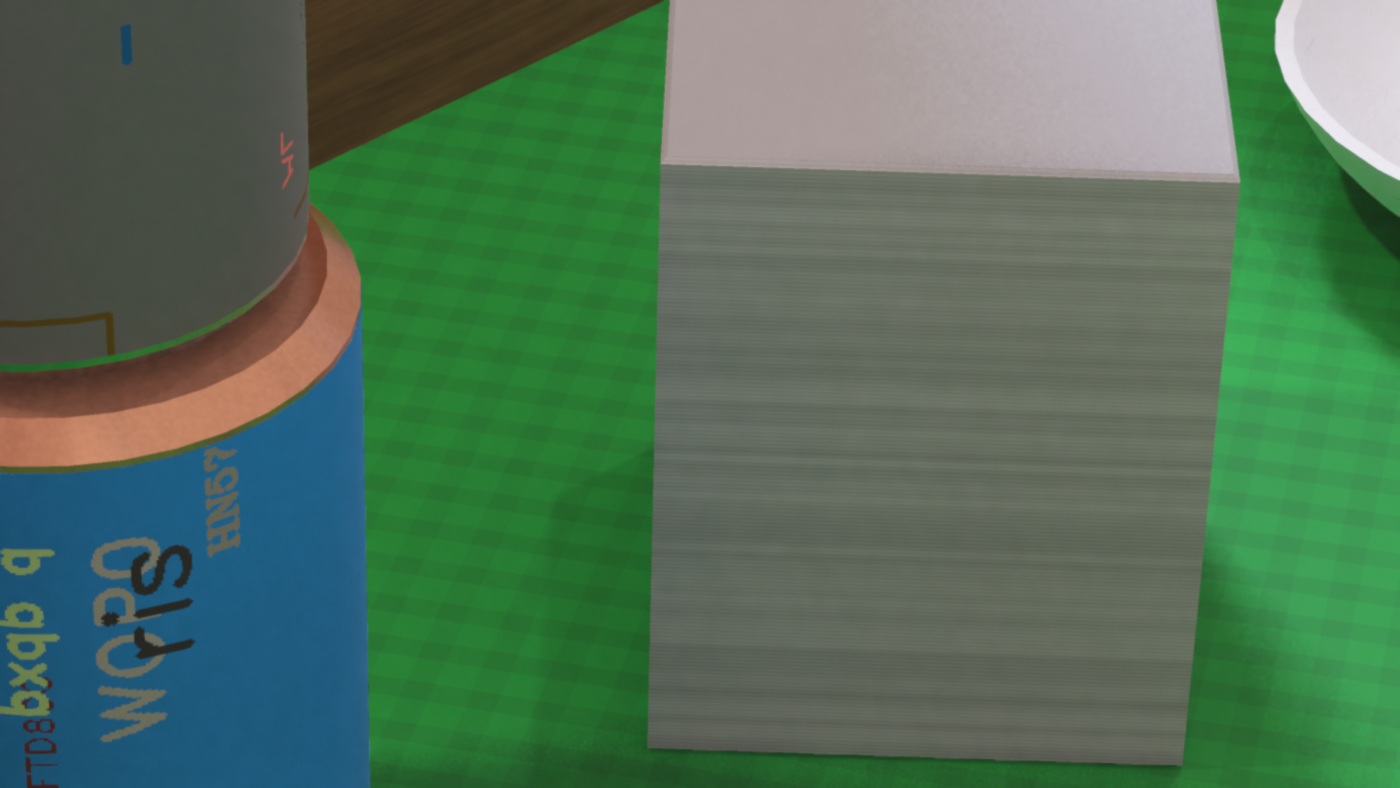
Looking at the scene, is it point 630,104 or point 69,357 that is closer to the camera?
point 69,357

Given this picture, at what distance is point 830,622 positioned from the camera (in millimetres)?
683

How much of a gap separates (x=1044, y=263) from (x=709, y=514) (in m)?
0.061

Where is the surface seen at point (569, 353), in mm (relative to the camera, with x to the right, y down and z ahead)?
(-21, -6, 781)

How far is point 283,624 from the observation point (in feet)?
1.951

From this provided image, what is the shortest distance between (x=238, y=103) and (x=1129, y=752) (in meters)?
0.193

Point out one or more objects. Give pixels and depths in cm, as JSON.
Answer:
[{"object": "box", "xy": [937, 375], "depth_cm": 65.9}]

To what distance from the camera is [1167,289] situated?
651mm

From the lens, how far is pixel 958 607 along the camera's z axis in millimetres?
681

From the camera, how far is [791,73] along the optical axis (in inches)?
26.02

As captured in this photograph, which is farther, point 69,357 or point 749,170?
point 749,170

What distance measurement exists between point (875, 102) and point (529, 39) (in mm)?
208

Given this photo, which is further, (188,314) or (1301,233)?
(1301,233)

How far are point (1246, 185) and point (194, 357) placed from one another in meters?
0.295

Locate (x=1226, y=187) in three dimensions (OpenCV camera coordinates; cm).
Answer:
(6.9, -2.7, 64.2)

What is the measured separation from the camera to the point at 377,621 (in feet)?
2.364

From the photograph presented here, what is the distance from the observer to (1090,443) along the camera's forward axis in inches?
26.18

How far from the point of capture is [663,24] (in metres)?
0.871
